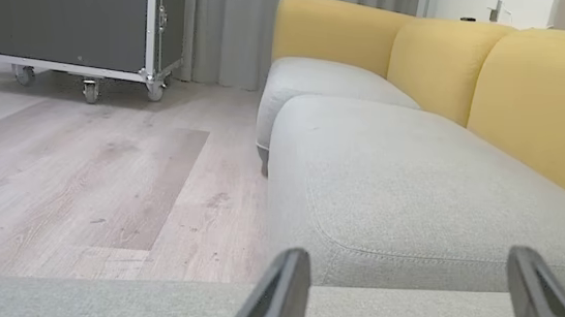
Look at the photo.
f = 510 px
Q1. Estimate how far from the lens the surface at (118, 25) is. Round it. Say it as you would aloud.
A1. two hundred forty-eight centimetres

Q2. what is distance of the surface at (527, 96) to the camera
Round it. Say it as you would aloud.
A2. one hundred twenty-five centimetres

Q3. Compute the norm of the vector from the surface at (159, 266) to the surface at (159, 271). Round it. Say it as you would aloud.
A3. two centimetres

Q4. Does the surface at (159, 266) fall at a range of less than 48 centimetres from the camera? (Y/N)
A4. N

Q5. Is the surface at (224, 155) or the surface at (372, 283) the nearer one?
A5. the surface at (372, 283)

